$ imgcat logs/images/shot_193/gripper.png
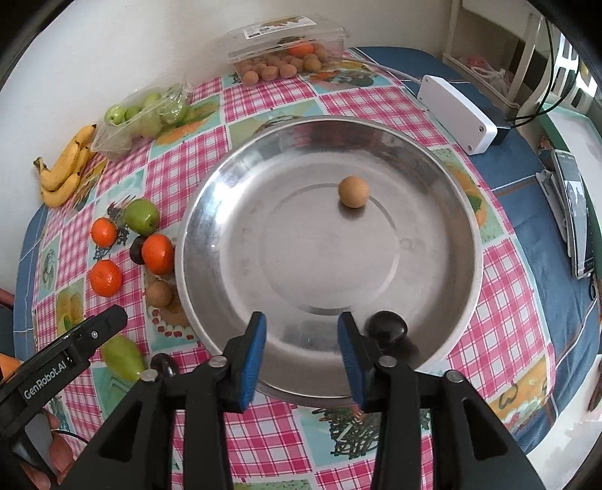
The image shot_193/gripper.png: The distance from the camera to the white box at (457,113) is 18.3 centimeters.
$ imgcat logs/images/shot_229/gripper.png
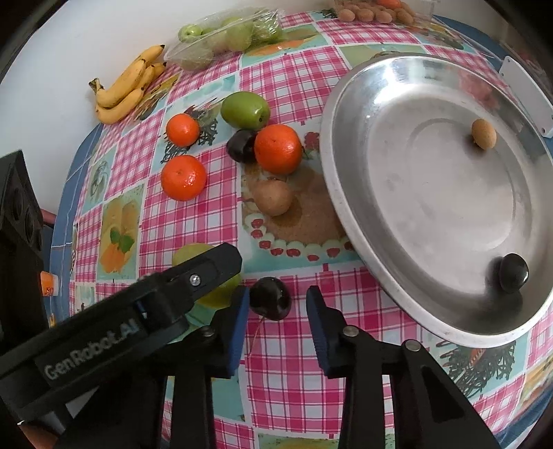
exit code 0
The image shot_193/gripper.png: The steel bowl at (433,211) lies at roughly 17.2 centimeters from the camera.
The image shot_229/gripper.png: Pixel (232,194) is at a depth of 17.0 centimeters.
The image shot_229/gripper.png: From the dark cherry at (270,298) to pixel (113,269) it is 22.3 centimeters.
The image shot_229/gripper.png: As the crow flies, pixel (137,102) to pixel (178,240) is 35.3 centimeters.
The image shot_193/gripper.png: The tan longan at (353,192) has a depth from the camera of 17.5 centimeters.
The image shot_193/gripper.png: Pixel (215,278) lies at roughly 17.9 centimeters from the camera.
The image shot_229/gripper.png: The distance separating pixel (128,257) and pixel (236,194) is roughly 15.4 centimeters.
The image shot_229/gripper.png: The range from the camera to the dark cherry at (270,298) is 12.1 centimeters.
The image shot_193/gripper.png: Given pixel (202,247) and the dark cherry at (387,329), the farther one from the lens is pixel (202,247).
